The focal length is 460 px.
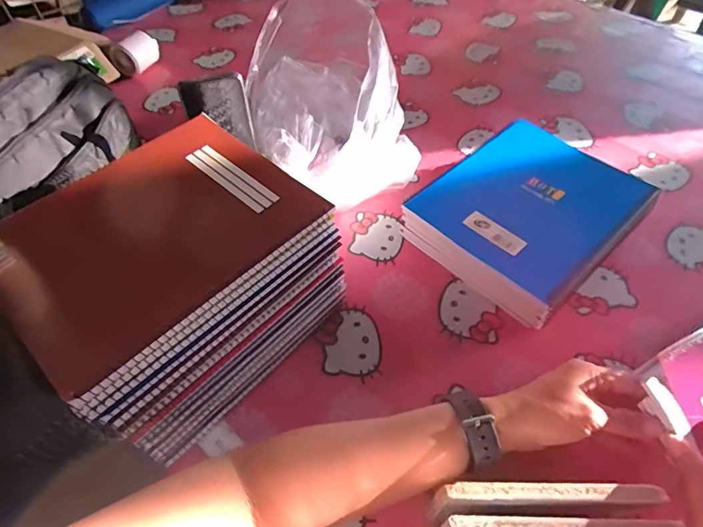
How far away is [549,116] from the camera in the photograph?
764 mm

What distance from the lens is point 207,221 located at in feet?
1.761

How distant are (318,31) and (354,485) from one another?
65.9 cm

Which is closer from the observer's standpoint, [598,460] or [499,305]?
[598,460]

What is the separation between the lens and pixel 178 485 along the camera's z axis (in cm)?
29.4

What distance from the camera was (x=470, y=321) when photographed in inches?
20.50

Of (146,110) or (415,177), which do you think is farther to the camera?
(146,110)

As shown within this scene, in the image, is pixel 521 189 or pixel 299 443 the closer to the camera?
pixel 299 443

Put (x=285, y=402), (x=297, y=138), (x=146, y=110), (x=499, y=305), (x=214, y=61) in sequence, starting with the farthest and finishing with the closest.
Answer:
(x=214, y=61) → (x=146, y=110) → (x=297, y=138) → (x=499, y=305) → (x=285, y=402)

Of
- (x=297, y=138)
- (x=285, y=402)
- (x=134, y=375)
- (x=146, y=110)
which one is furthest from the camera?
(x=146, y=110)

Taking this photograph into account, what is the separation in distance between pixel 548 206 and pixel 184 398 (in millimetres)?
457

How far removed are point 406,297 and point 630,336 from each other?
25.2cm

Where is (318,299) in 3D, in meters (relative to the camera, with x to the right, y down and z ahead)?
(-0.036, 0.039, 0.484)

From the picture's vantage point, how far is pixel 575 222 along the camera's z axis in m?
0.541

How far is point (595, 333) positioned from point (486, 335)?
0.123 metres

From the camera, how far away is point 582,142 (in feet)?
2.354

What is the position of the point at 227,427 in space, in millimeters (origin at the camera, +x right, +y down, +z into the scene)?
(-123, 163, 451)

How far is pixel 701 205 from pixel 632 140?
155 mm

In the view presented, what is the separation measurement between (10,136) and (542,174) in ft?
2.024

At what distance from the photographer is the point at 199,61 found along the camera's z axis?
0.900 m

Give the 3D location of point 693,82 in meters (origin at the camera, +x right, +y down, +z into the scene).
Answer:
(0.618, -0.326, 0.823)

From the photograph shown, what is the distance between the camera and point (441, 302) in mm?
538

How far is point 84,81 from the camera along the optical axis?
59.0 cm
